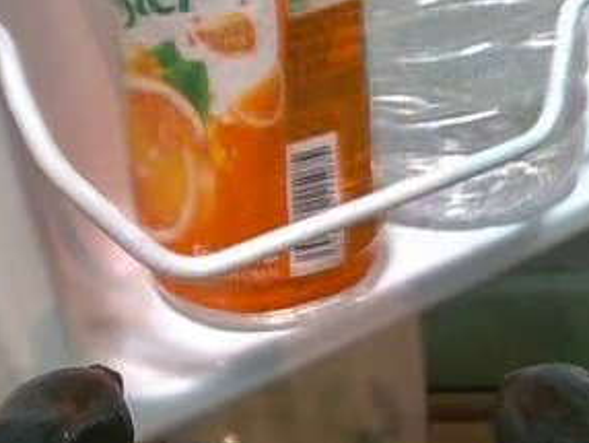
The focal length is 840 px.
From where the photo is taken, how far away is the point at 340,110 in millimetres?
183

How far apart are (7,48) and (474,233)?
0.397ft

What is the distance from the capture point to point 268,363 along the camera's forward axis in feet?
0.66

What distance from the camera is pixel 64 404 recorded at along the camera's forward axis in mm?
80

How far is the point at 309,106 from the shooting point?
0.585 ft

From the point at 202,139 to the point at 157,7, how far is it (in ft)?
0.09

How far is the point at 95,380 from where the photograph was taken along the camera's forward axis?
0.295ft

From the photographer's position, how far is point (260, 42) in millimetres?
169

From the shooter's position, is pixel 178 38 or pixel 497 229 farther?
pixel 497 229

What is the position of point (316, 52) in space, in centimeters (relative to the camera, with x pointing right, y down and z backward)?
(0.4, -3.3, -17.4)

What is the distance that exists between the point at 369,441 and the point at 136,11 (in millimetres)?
800

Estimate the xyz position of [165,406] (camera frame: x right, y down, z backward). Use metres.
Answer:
(-0.030, 0.044, -0.193)

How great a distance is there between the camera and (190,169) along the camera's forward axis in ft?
0.60

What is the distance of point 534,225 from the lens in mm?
228
